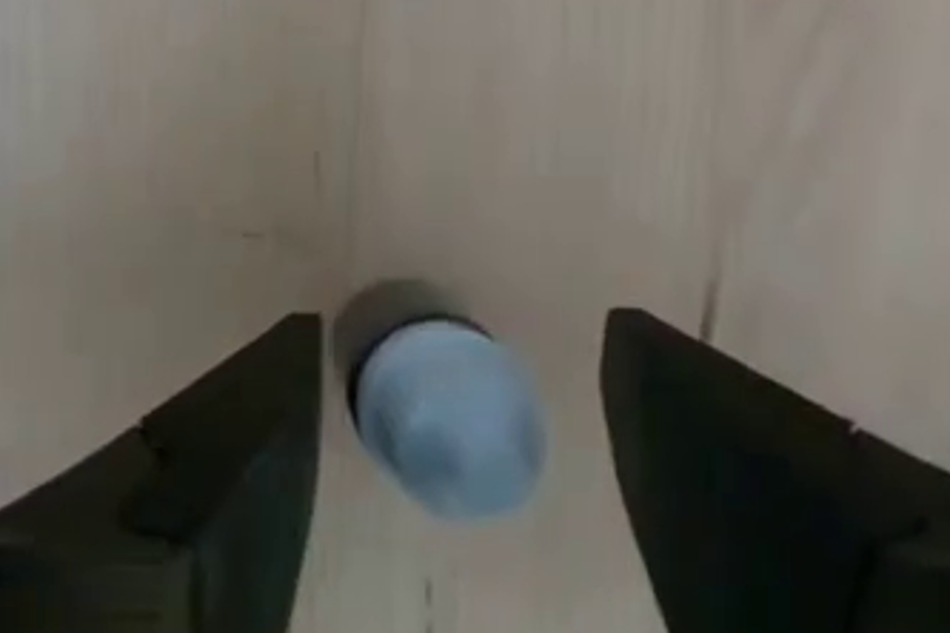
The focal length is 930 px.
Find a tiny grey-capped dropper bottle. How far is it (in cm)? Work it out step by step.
Pixel: (440, 383)
Edges: (379, 460), (496, 343)
Apparent size = √((496 - 379)² + (460 - 343)²) = 165 px
Physical size ≈ 1.7 cm
Distance from the camera = focal length · physical size / apparent size = 930 · 1.7 / 165 = 9.6 cm
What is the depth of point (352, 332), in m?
0.123
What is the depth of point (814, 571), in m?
0.064
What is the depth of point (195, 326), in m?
0.119
